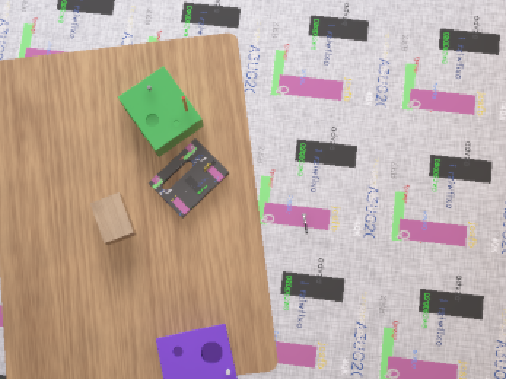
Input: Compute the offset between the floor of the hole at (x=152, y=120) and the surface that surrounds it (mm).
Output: 5
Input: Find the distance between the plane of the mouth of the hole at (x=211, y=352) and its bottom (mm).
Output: 27
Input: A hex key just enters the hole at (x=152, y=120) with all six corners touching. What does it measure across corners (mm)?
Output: 21
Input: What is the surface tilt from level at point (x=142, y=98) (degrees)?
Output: 1
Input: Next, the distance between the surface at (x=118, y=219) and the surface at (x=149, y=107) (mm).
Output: 179
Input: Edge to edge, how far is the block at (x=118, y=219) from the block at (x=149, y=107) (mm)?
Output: 84
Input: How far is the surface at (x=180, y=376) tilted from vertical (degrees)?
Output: 90
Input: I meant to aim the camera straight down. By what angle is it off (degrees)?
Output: 9
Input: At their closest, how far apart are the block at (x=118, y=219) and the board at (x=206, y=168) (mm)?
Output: 46
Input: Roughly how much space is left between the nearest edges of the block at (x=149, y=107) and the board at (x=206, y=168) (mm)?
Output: 11
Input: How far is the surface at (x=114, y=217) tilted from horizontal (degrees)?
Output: 0
